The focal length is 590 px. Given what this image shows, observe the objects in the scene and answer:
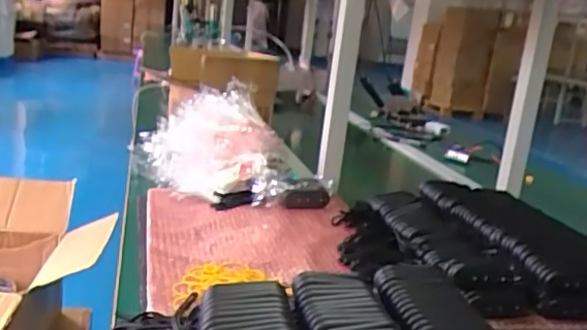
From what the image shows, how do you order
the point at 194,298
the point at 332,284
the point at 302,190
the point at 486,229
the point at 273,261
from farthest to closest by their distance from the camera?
the point at 302,190 > the point at 486,229 > the point at 273,261 > the point at 194,298 > the point at 332,284

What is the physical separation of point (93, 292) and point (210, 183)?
0.53 m

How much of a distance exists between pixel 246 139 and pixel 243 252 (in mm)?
362

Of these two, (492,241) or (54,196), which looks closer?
(492,241)

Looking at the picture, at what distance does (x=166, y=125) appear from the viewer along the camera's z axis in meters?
1.30

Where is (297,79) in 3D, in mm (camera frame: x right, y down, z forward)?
(16, -382, 2651)

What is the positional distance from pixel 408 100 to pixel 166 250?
1711mm

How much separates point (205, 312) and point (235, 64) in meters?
0.98

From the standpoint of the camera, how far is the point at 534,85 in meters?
1.45

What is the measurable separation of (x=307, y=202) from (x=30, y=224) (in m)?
0.76

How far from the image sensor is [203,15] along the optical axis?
271.9 centimetres

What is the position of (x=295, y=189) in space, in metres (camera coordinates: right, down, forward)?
(0.003, 0.048, 1.169)

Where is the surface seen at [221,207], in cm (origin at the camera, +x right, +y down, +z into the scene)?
(-13.9, 8.3, 114.8)

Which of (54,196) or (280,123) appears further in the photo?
(280,123)

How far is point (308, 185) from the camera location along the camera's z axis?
1188 mm

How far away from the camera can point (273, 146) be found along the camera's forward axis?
4.336 feet

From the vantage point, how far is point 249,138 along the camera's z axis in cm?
125.1

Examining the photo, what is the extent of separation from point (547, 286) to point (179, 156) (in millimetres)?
740

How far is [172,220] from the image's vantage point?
1037mm

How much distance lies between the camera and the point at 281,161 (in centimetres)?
137.8

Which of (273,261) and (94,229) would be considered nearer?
(273,261)

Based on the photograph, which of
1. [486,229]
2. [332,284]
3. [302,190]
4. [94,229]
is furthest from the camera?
[94,229]

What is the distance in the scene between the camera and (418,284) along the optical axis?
2.423ft
